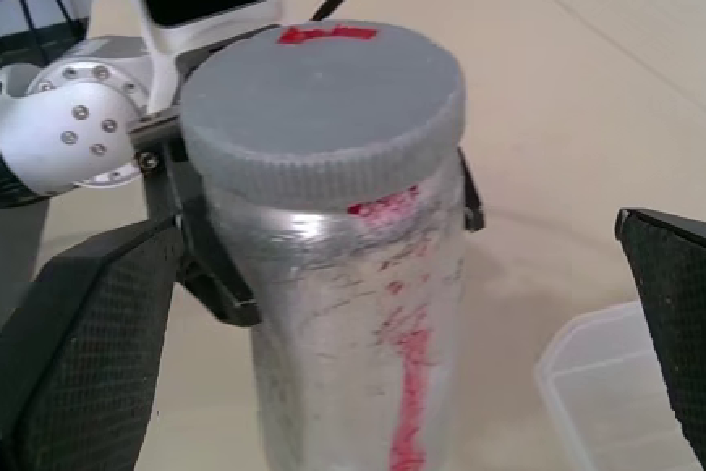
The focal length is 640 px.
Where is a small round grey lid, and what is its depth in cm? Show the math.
Pixel: (326, 114)
Opposite edges: (182, 123), (463, 107)
Span in pixels = sqrt((463 - 182)**2 + (123 - 107)**2) = 281 px
Real span ~ 4.5 cm
Depth = focal length * real span / span in pixels = 640 * 4.5 / 281 = 10.2 cm
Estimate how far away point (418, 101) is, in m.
0.102
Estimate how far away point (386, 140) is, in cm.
9.4
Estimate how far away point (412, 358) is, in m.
0.122
